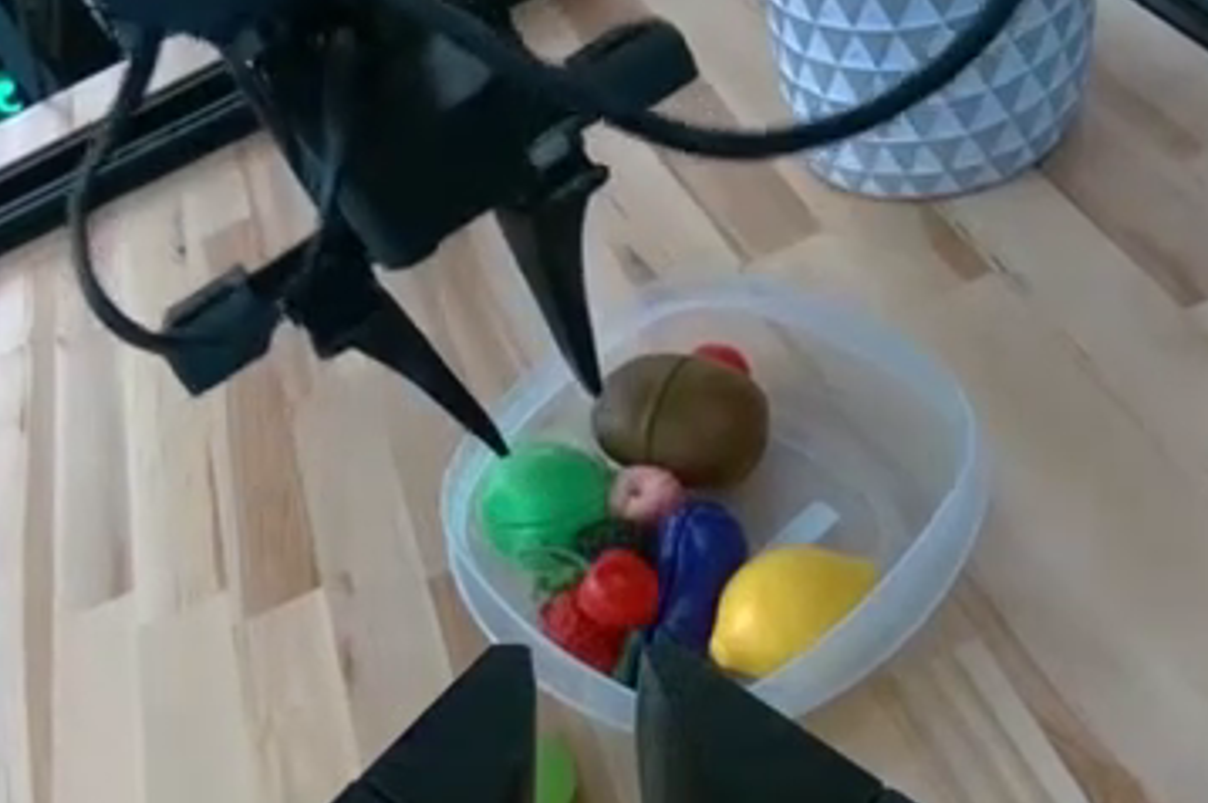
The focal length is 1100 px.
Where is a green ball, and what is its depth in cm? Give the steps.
Location: (544, 487)
Opposite edges: (490, 544), (588, 456)
Apparent size = sqrt((588 - 490)^2 + (544 - 456)^2) = 132 px
Physical size: about 4.7 cm
Distance = focal length * physical size / apparent size = 1100 * 4.7 / 132 = 39.2 cm
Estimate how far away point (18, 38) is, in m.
1.603
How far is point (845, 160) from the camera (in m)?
0.476
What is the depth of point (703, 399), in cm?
39.1
